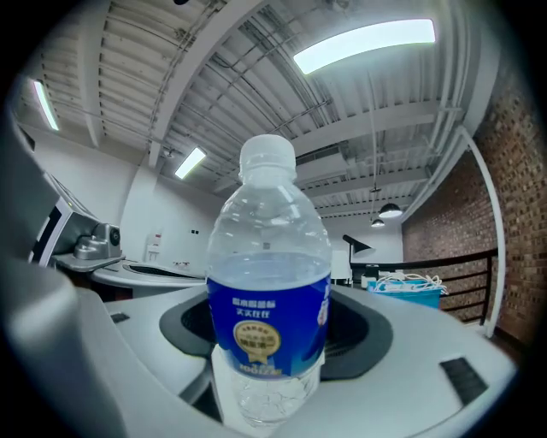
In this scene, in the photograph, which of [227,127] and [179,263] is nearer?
[227,127]

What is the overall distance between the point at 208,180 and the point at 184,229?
1505 mm

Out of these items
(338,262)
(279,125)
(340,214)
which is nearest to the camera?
(338,262)

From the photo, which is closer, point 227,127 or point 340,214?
point 227,127

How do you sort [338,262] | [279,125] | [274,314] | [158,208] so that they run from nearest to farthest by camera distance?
[274,314]
[338,262]
[279,125]
[158,208]

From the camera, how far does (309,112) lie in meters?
1.446

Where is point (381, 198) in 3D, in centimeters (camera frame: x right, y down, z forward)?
(345.2, -63.0, 338.1)

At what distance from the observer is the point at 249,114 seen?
153.6 centimetres

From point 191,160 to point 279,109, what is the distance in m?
1.525

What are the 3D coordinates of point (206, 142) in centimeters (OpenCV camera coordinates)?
(-124.0, -140.0, 204.2)

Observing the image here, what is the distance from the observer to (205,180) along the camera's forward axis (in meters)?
3.300

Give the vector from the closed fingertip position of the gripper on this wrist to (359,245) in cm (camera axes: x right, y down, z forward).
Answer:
(54.3, 11.7, 60.2)

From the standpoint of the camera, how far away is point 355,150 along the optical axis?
194.7cm

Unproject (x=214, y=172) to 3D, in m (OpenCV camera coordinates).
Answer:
(-1.478, -1.153, 3.014)

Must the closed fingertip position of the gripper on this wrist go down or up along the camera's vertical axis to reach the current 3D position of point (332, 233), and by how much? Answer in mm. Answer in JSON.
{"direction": "down", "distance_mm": 540}

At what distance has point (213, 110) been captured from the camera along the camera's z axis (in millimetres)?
1444

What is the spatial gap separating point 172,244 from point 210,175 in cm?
198.6

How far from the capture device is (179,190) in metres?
2.821

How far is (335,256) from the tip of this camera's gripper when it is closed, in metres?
0.770

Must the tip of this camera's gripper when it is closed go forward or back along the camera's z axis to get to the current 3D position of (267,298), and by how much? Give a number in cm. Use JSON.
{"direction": "back", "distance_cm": 4.9}

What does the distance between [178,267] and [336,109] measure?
4.342 meters

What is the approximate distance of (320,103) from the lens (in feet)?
4.226

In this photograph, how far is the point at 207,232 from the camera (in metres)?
3.299

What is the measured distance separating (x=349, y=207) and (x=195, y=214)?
4815mm

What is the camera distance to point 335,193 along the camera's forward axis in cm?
309.9

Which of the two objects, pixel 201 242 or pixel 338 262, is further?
pixel 201 242

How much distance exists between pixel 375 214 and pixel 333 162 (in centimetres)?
324.4
